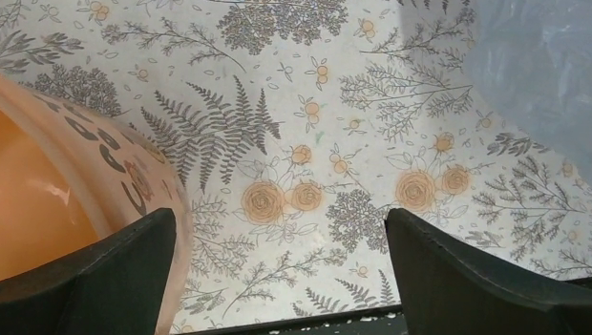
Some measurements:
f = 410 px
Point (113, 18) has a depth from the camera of 35.8 centimetres.
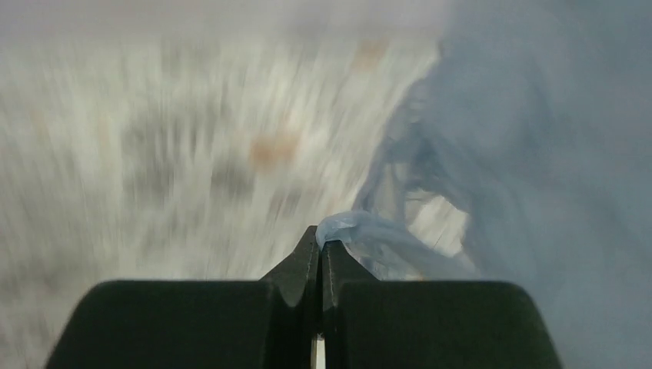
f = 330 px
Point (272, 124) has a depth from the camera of 47.3 centimetres.
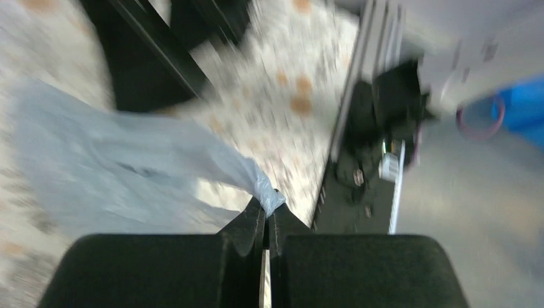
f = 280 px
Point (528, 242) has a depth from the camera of 48.8 centimetres.
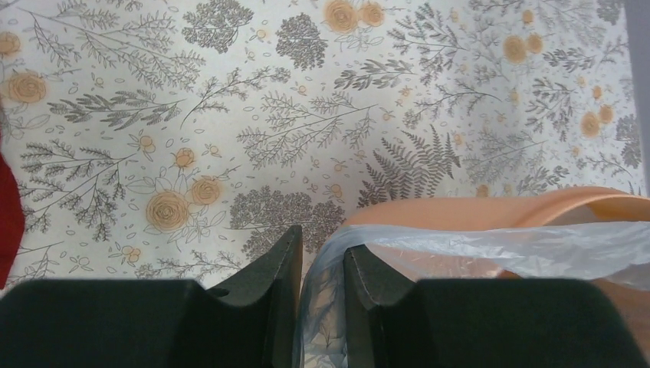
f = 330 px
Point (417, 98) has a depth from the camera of 41.3 centimetres.
